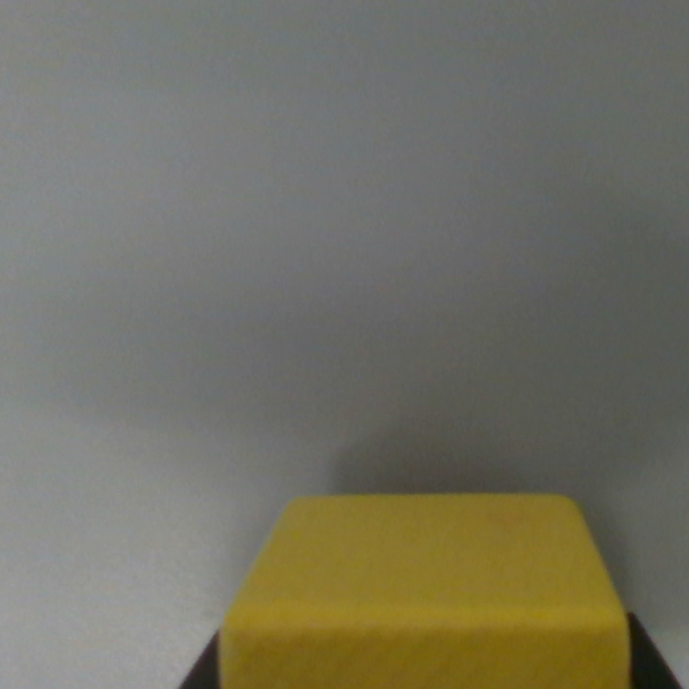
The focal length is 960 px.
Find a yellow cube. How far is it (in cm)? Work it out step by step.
Location: (460, 590)
Edge pixels: (239, 591), (613, 591)
Apparent size = 613 - 239 = 374 px
Real size: about 4.2 cm
Depth = focal length * real size / apparent size = 960 * 4.2 / 374 = 10.8 cm
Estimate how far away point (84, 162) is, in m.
0.150
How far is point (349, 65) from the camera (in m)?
0.147
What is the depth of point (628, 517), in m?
0.154
